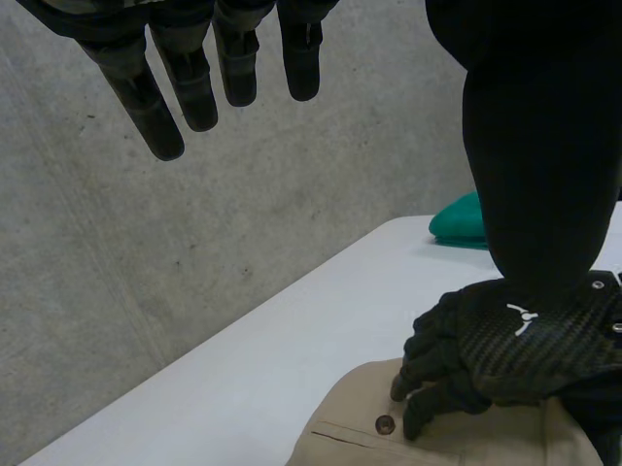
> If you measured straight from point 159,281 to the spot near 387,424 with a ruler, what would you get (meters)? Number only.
0.472
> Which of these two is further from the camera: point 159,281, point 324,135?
point 324,135
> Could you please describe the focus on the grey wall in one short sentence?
The grey wall is reasonably clear, though slightly soft and grainy.
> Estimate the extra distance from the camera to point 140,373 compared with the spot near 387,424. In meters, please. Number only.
0.307
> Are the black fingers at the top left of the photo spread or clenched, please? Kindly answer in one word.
Spread
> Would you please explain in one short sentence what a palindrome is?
A palindrome is a word or phrase that reads the same forwards and backwards.
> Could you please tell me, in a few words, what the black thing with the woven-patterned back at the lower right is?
A black robotic hand
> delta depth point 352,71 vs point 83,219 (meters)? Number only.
0.345
